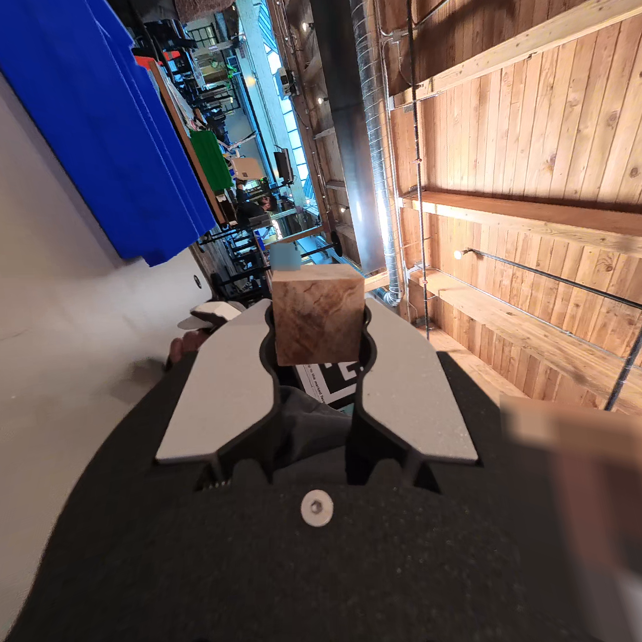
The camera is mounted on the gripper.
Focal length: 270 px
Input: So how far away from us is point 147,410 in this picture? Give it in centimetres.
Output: 7.1
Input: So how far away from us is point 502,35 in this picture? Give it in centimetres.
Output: 234.6
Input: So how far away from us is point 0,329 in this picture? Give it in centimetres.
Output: 17.3
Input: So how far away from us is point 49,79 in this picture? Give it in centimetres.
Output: 26.4
